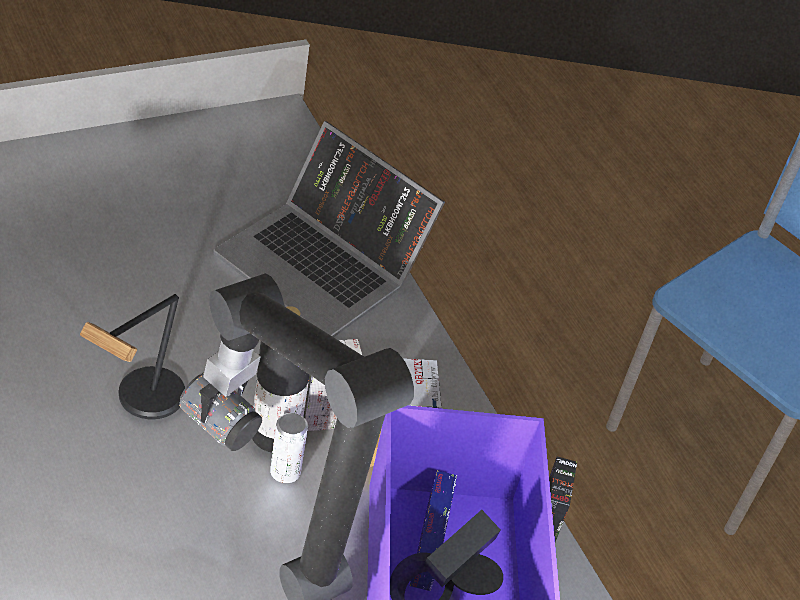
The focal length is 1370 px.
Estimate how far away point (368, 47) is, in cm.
437.7
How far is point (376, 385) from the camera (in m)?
1.65
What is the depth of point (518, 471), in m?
2.35
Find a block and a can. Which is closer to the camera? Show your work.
Block: pixel (461, 548), depth ≈ 205.9 cm
Can: pixel (288, 447), depth ≈ 228.7 cm
Compare the depths: 205.9 < 228.7
Answer: block
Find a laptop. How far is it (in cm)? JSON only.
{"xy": [338, 234], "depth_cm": 278.5}
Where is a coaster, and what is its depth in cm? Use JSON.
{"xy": [479, 576], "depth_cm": 211.2}
